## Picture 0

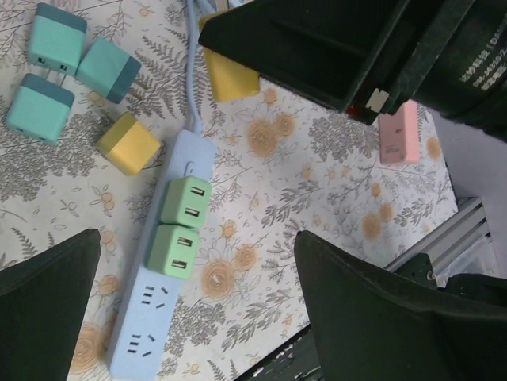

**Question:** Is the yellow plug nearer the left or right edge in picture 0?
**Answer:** left

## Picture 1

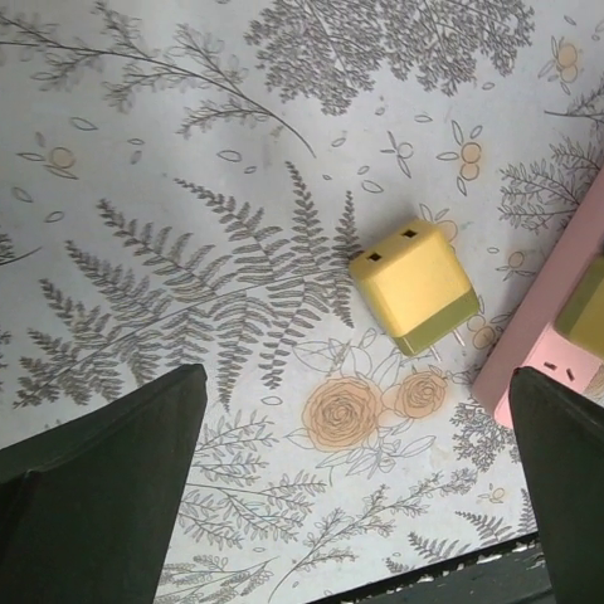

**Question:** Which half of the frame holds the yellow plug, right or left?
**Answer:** right

